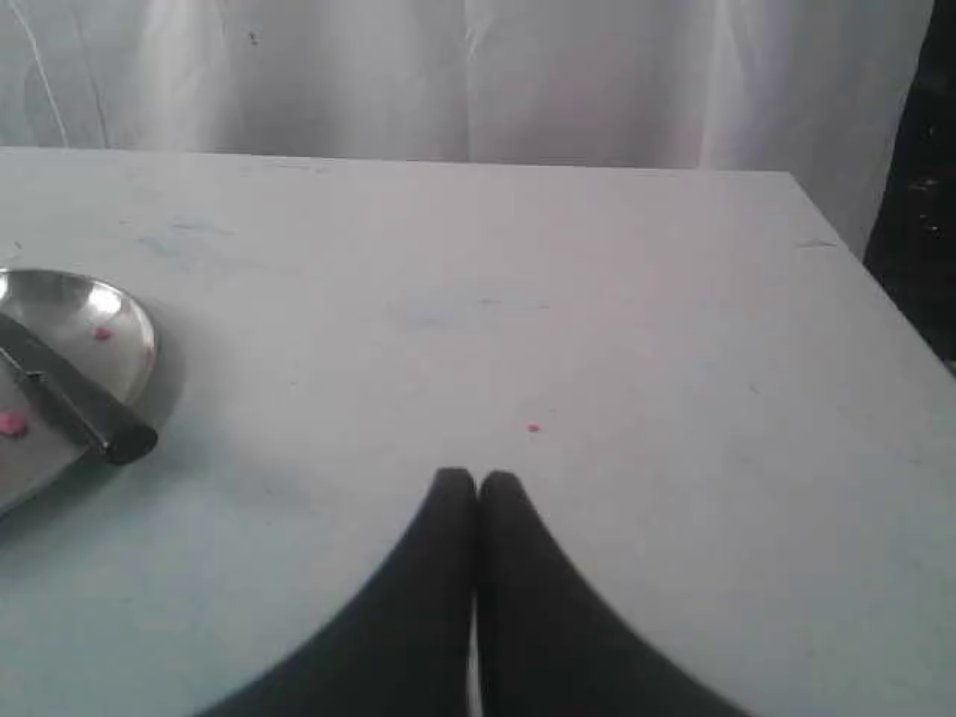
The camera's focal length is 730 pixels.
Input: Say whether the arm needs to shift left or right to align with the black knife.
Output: left
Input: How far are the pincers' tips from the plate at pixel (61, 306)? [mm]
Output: 439 millimetres
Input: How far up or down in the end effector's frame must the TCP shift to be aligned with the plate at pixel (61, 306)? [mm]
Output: 80 millimetres down
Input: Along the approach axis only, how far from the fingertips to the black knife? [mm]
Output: 238 millimetres
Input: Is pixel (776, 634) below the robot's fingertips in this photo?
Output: yes
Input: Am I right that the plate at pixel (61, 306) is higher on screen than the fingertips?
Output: yes
